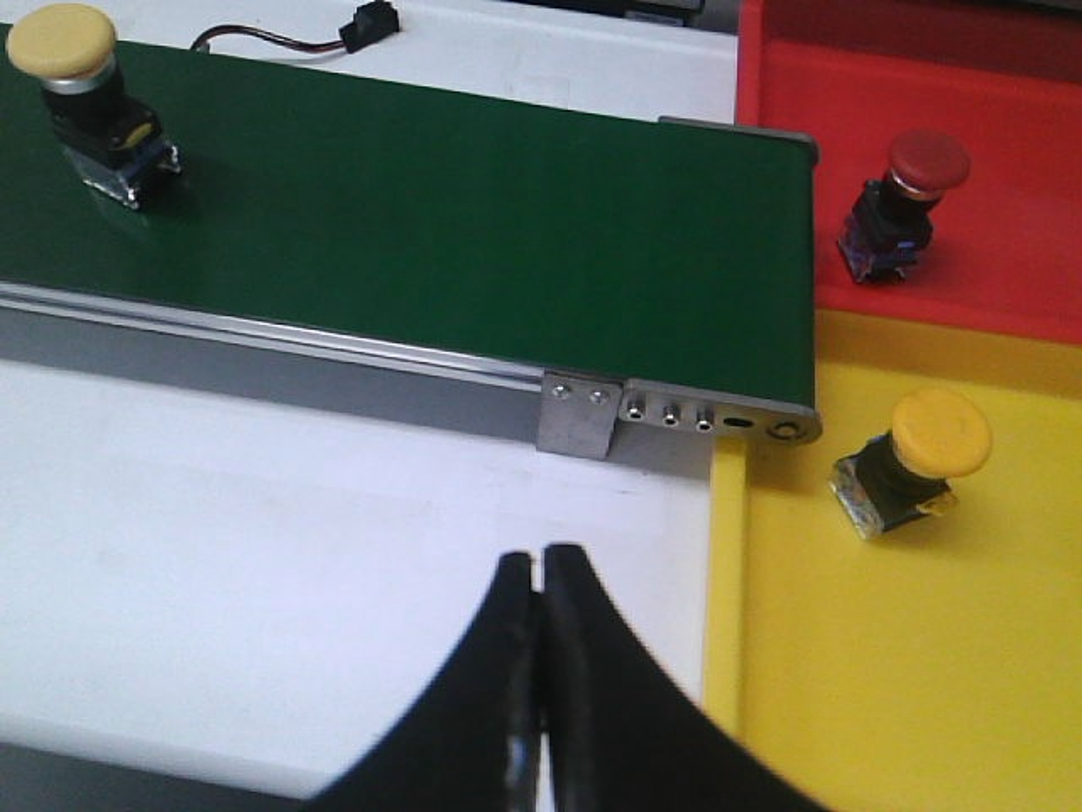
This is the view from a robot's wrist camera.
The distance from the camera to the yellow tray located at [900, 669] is 35.0cm.
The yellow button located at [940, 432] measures 3.7cm across.
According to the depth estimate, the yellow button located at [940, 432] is 32.6cm from the camera.
